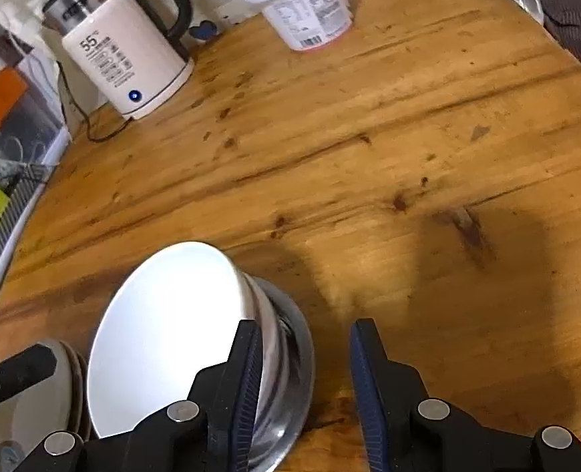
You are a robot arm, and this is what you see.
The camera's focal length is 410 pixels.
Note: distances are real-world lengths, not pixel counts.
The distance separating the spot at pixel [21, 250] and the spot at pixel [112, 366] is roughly 19.6 in.
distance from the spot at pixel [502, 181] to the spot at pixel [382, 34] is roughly 9.8 in
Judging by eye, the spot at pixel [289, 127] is 14.5 in from the camera.
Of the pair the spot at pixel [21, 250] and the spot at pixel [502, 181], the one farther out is the spot at pixel [21, 250].
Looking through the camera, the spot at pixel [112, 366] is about 7.8 in away.
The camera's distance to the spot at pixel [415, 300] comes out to 8.5 in.
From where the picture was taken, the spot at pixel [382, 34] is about 15.4 in away.
